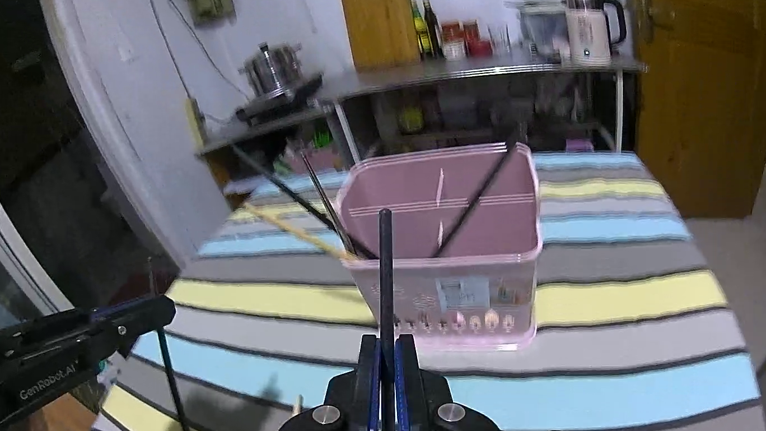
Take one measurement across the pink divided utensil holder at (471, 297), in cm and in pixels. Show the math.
Real size ≈ 16.9 cm
Edges: (433, 150), (448, 348)
Size in pixels = √((448 - 433)² + (348 - 150)²) = 199 px
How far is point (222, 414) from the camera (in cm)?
29.5
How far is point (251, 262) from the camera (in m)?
0.472
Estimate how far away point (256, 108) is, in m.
1.218
